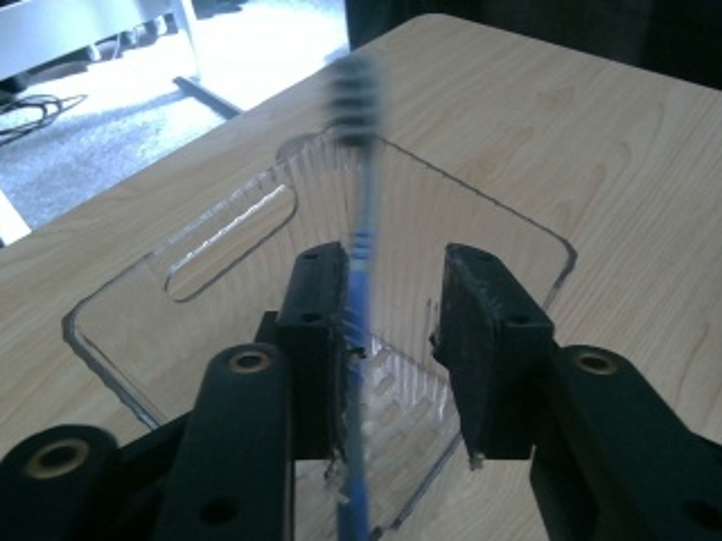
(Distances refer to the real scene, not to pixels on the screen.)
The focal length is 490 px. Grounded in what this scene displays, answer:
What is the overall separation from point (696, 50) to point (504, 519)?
3.978 ft

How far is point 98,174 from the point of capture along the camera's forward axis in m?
1.384

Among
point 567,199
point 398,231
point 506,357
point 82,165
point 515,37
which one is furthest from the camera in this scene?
point 82,165

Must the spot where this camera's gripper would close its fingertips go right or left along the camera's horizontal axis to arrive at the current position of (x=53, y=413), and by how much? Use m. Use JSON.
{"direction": "left", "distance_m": 0.155}

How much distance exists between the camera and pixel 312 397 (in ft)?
0.250

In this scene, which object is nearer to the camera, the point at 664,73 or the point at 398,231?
the point at 398,231

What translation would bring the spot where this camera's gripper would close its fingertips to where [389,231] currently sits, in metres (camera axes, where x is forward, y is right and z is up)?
(0.078, 0.004, 0.023)

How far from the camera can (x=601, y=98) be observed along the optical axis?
38.3cm

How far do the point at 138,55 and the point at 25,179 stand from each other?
76.6 cm

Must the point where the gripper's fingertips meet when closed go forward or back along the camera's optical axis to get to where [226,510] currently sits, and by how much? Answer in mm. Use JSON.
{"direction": "back", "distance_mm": 66}

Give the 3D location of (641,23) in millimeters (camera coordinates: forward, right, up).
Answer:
(1097, 623, 549)

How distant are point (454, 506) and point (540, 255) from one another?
111 mm

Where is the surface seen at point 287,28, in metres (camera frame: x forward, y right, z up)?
(1.981, -0.300, 0.988)

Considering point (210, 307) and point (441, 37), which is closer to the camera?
point (210, 307)

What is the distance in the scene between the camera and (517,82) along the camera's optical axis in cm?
40.5

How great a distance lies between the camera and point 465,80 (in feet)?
1.352

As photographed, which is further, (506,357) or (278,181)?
(278,181)

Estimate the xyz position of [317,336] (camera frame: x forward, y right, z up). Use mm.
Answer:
(73, -7, -10)

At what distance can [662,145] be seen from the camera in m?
0.339

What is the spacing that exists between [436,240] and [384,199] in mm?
25

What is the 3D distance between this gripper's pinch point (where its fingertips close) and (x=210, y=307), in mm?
72

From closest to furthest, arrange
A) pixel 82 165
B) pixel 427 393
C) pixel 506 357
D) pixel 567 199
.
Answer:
pixel 506 357, pixel 427 393, pixel 567 199, pixel 82 165

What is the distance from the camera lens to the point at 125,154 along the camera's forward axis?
1444mm

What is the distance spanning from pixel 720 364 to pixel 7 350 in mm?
358

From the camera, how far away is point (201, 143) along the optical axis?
375 millimetres

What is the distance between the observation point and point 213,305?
0.525 ft

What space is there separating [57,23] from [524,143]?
4.756 ft
